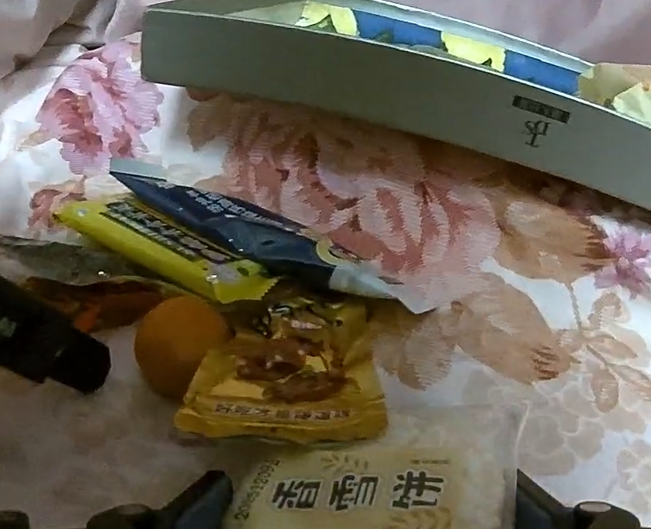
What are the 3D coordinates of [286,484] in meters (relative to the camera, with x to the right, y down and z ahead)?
(-0.010, 0.051, 0.127)

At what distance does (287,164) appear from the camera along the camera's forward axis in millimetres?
292

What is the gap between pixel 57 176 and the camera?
0.299 meters

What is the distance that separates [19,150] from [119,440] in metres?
0.232

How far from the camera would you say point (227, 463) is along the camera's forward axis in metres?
0.179

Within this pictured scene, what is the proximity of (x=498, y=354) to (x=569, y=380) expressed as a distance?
1.33 inches

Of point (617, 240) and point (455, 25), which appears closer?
point (617, 240)

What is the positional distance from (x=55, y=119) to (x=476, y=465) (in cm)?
31.0

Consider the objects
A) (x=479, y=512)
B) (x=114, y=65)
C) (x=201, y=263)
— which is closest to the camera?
(x=479, y=512)

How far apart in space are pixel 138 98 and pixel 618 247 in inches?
10.84

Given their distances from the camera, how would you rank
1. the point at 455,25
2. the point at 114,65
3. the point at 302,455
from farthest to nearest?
the point at 455,25 > the point at 114,65 > the point at 302,455

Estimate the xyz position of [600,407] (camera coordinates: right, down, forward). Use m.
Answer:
(0.115, 0.058, 0.216)

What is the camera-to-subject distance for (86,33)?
1.412ft

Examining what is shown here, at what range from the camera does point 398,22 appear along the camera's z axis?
44.4 cm

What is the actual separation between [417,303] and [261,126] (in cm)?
12.6

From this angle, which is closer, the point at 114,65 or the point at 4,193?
the point at 4,193

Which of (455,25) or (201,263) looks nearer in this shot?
(201,263)

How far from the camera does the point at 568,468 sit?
0.625 ft

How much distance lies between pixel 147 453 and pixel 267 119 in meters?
0.185

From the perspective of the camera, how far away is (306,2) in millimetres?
451

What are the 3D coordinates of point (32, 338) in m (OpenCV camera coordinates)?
(-0.083, 0.018, 0.146)

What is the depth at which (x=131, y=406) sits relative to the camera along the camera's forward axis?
0.631ft

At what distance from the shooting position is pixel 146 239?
0.234 m
